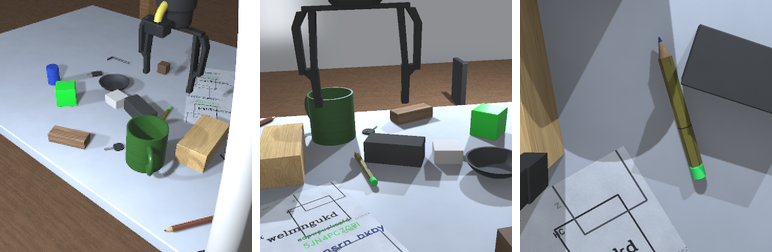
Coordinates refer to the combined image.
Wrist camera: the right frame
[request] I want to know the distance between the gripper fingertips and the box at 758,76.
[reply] 8.5 cm
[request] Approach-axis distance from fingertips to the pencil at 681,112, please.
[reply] 9.2 cm
